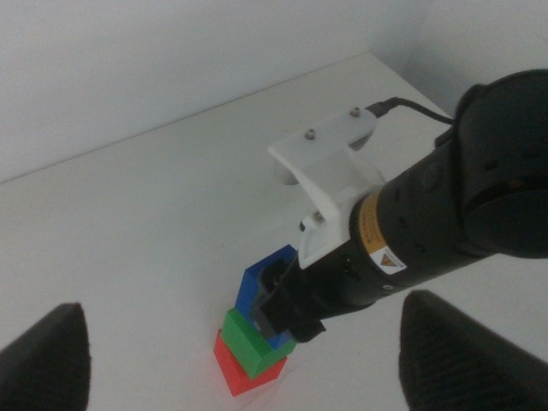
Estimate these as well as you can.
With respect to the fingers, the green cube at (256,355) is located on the right.
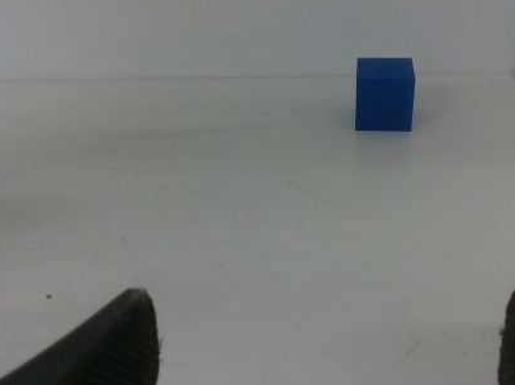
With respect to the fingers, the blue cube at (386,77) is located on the right.
